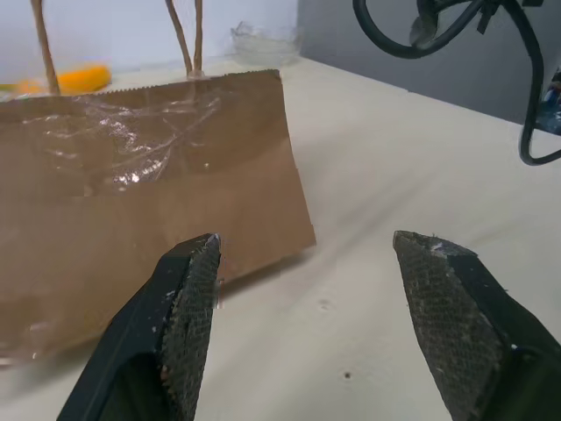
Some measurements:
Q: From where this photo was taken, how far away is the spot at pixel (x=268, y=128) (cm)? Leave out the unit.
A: 24.5
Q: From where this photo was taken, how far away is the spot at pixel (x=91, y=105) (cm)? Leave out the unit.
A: 19.1
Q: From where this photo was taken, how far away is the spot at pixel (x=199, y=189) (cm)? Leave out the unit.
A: 22.4
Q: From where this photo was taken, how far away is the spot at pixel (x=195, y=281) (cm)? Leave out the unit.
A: 7.6
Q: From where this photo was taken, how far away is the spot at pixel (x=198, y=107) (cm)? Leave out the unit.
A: 21.9
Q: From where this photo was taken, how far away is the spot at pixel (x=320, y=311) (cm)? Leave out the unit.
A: 23.9
